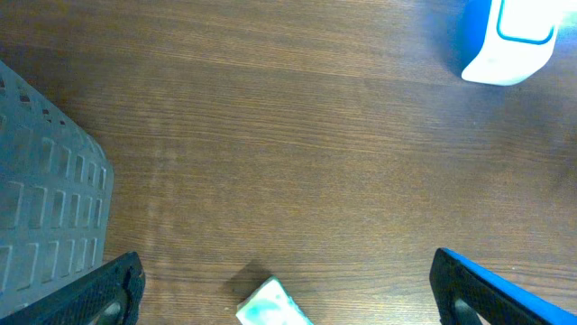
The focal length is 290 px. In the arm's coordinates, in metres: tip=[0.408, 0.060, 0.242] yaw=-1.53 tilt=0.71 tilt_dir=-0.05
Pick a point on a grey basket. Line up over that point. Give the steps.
Grey basket: pixel (57, 175)
Spot straight below the gripper: (271, 245)
Error right in the image ≈ -0.163 m
Error up in the image ≈ 0.051 m
Image right, in the arm's axes = (cos(yaw), sin(yaw)) = (cos(-1.53), sin(-1.53)) = (0.041, -0.999)
Image up, in the arm's axes = (-sin(yaw), cos(yaw)) = (0.999, 0.041)
Move = error right × image right + error up × image up = -0.163 × (0.041, -0.999) + 0.051 × (0.999, 0.041) = (0.044, 0.165) m
New position = tip + move = (0.408, 0.060) + (0.044, 0.165) = (0.452, 0.225) m
Distance to move = √(0.044² + 0.165²) = 0.171 m
Already lined up (within 0.02 m)? 0.171 ≥ 0.02, so no
